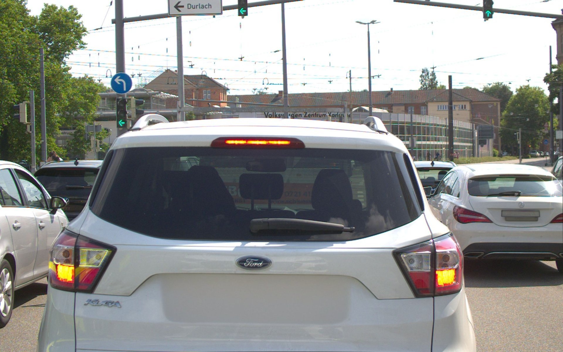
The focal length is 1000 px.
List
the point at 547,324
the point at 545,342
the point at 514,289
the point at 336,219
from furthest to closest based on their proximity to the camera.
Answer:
1. the point at 514,289
2. the point at 547,324
3. the point at 545,342
4. the point at 336,219

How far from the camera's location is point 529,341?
27.7 ft

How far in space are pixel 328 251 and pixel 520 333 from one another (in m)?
5.68

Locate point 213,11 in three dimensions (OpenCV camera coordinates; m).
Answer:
(-1.84, -4.41, 27.77)

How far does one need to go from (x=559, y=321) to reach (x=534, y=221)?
9.41 feet

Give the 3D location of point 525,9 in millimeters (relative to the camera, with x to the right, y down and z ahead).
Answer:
(6915, -4547, 28283)

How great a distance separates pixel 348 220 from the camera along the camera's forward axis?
3.80 metres

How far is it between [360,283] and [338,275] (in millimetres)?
116

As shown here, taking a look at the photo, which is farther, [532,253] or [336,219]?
[532,253]

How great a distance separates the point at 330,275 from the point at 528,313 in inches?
271

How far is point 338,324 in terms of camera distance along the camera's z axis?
353cm

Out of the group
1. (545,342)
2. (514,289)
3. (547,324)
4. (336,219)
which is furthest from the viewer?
(514,289)

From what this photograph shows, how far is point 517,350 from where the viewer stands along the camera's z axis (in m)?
8.03

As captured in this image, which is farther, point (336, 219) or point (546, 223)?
point (546, 223)

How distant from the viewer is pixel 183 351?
11.8 ft

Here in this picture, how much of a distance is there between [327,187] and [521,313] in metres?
6.82

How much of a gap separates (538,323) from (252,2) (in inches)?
768

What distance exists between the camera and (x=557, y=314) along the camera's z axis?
992cm

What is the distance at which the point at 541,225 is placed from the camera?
1228cm

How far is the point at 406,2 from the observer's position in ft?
92.3

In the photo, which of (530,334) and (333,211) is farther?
(530,334)

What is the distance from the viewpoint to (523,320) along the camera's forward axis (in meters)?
9.56

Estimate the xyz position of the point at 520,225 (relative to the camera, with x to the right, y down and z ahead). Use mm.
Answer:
(2941, 638, 12280)
